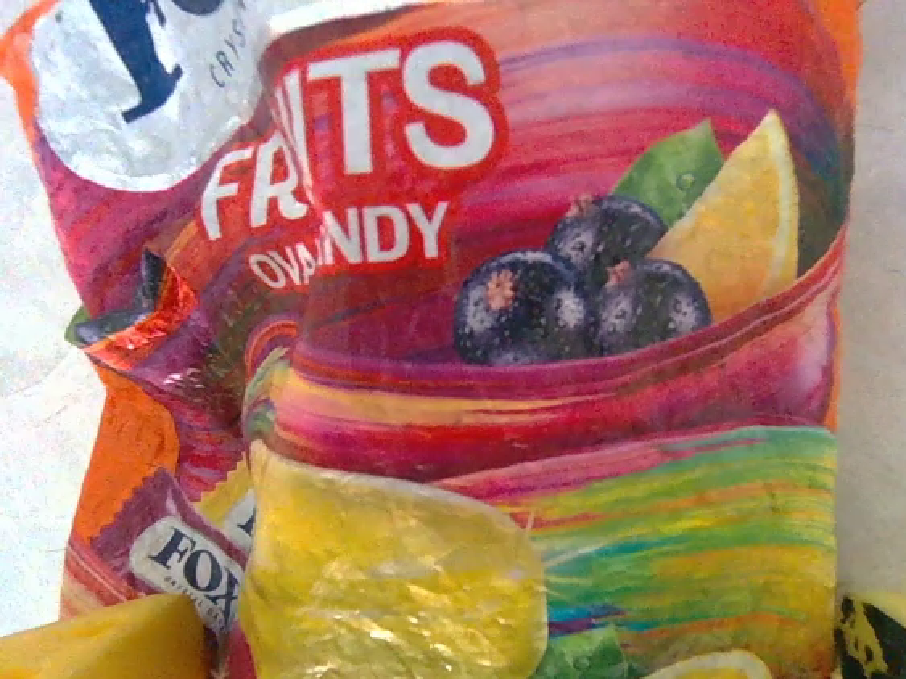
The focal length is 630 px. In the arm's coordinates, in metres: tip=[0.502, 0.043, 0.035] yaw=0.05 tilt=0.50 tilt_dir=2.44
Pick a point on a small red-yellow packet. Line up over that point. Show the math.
Small red-yellow packet: at (531, 404)
Going straight down, the gripper lands at: (517, 626)
Gap right in the image ≈ 0.010 m
Gap up in the image ≈ 0.037 m
Image right, in the arm's axes = (cos(yaw), sin(yaw)) = (cos(0.05), sin(0.05)) = (0.999, 0.050)
Image up, in the arm's axes = (-sin(yaw), cos(yaw)) = (-0.050, 0.999)
Move = gap right × image right + gap up × image up = 0.010 × (0.999, 0.050) + 0.037 × (-0.050, 0.999) = (0.008, 0.037) m
Target = tip + move = (0.502, 0.043) + (0.008, 0.037) = (0.510, 0.080) m
Distance to move = √(0.008² + 0.037²) = 0.038 m
Lined up already (within 0.02 m)? 0.038 ≥ 0.02, so no
